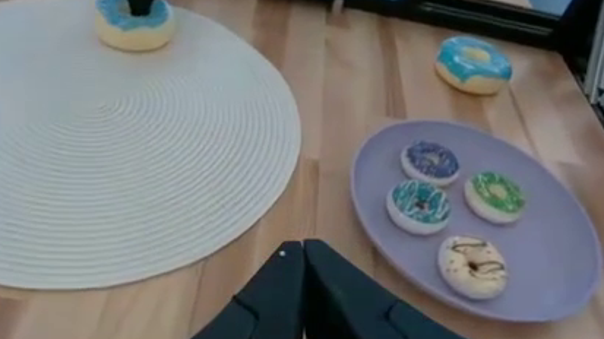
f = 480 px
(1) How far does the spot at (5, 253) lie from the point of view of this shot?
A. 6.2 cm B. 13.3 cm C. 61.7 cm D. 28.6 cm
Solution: D.
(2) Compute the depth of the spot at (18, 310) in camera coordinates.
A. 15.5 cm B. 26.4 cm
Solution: B.
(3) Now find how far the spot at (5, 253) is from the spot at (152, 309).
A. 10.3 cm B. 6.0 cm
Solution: A.
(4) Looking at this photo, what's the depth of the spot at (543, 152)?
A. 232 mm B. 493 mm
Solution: B.
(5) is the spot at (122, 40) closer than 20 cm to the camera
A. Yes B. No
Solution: B.
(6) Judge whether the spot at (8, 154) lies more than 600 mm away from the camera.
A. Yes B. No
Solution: B.
